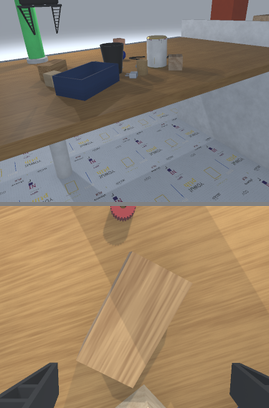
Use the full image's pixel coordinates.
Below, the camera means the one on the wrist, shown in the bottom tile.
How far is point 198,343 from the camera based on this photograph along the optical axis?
0.822 ft

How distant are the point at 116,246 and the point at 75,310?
0.070 metres

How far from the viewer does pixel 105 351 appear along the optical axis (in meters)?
0.195

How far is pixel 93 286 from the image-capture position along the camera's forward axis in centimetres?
23.3

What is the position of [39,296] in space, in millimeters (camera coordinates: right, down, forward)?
(-88, -10, 232)

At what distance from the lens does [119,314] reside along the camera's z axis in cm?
18.9

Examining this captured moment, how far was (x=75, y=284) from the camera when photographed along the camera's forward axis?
232 millimetres

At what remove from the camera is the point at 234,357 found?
25.5 cm

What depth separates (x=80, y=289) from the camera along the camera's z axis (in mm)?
233

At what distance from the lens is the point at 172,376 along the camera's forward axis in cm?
25.6

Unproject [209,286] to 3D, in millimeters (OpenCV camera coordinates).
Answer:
(67, -19, 240)

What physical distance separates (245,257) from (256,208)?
4.2 centimetres

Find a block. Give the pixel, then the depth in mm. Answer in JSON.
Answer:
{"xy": [132, 319], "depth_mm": 191}
